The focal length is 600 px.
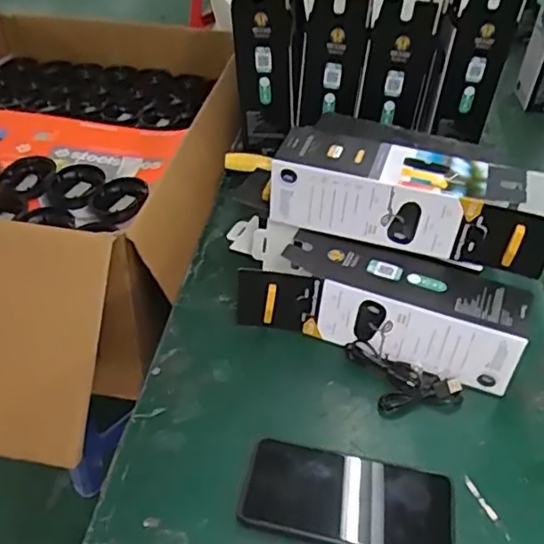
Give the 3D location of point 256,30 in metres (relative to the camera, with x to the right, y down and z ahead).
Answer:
(-0.019, -0.304, 0.761)

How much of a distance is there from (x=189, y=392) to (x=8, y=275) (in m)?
0.311

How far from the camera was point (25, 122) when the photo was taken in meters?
1.064

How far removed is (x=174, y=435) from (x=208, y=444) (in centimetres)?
3.1

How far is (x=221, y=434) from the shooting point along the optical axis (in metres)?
0.508

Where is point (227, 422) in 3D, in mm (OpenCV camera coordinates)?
(-39, 132, 518)

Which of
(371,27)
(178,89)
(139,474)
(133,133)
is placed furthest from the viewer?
(178,89)

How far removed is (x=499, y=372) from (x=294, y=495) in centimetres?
22.1

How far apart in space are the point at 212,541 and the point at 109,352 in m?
0.405

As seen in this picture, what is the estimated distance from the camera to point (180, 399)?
0.534m

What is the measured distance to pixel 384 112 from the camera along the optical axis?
0.773 meters

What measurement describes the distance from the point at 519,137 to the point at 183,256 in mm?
651

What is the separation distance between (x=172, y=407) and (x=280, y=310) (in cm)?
14.4

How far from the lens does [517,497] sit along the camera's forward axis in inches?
19.27

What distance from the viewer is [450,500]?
47.2 cm

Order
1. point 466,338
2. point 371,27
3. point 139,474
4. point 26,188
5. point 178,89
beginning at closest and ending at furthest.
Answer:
point 139,474, point 466,338, point 371,27, point 26,188, point 178,89

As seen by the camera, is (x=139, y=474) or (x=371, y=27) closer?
(x=139, y=474)

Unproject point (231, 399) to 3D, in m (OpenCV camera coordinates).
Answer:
(-0.037, 0.116, 0.538)

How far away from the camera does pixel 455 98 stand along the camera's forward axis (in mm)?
828

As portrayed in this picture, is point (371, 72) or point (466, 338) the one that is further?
point (371, 72)

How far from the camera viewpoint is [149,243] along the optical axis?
0.706 m

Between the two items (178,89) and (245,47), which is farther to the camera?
(178,89)

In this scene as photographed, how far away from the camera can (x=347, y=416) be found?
20.93 inches
